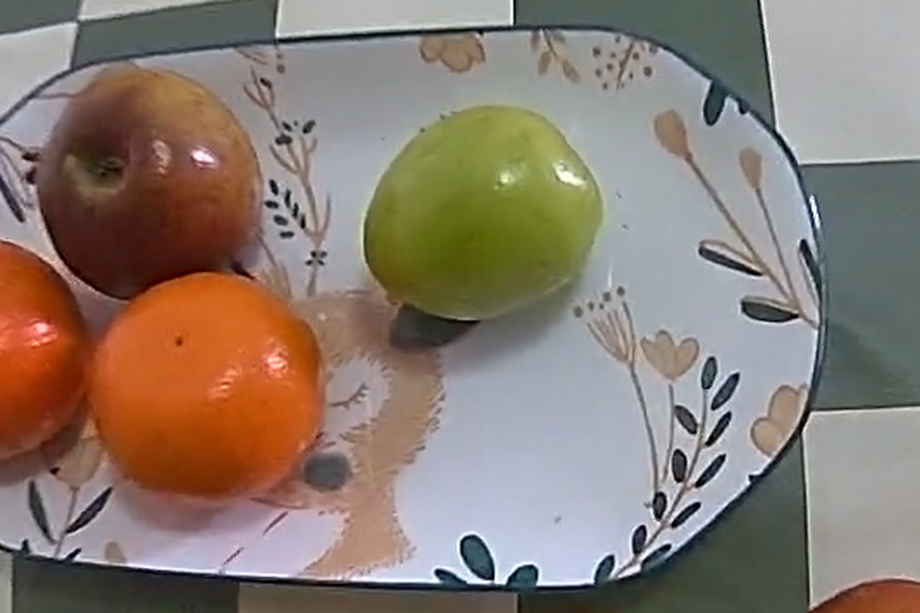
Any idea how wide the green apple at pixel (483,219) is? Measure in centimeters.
5.9cm
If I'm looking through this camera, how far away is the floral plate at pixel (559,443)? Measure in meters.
0.281m
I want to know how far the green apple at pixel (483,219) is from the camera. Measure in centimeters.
25.3cm
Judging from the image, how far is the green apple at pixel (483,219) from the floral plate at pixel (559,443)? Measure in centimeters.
6.5cm
